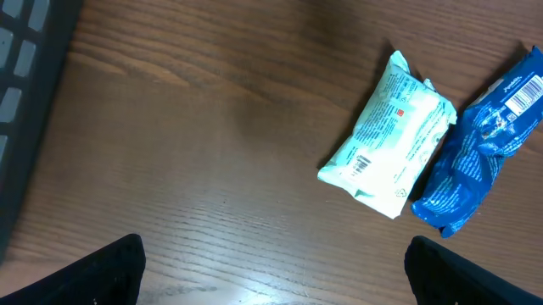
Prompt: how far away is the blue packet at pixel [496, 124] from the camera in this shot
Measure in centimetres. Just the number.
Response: 24.3

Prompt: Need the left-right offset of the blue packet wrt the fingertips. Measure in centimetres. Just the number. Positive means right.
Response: +20.0

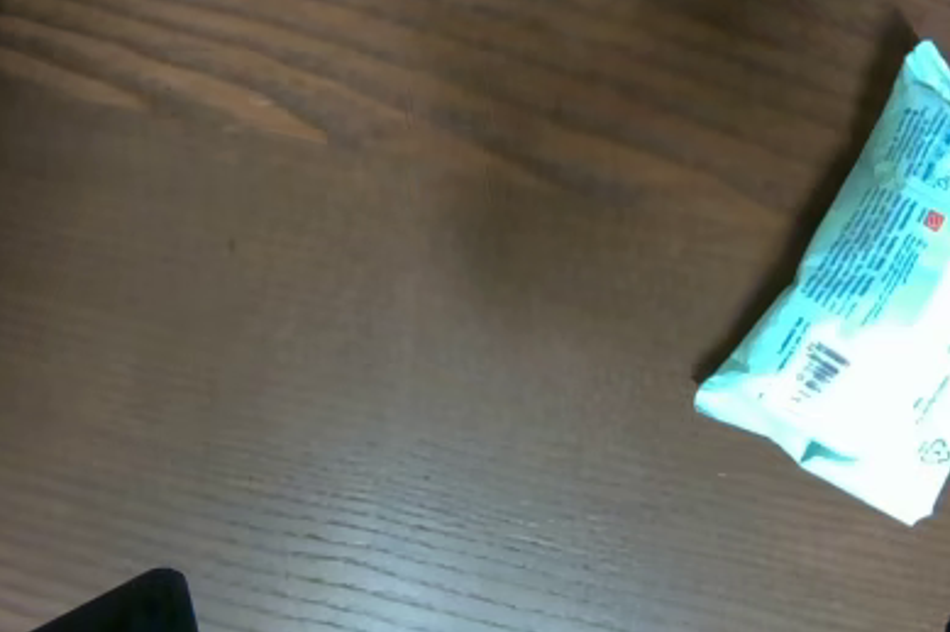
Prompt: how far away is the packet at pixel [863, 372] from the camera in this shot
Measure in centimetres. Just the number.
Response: 23.9

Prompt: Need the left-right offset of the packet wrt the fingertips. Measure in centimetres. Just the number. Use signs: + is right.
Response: +9.0

